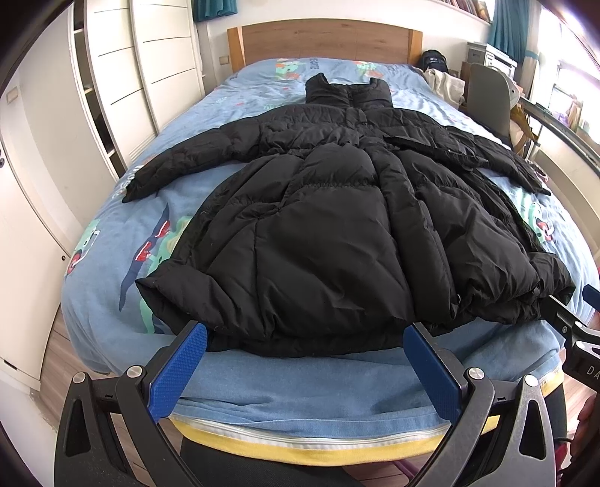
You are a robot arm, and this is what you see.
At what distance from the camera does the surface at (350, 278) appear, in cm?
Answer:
It's roughly 19.9 cm from the lens.
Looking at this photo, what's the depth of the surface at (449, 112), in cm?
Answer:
That's 77.6 cm.
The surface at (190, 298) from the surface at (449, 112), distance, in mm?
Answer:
They're about 1215 mm apart.
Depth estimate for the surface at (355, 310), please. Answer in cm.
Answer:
Approximately 18.9 cm.
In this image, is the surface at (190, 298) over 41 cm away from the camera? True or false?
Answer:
false
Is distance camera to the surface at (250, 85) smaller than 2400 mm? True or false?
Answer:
true
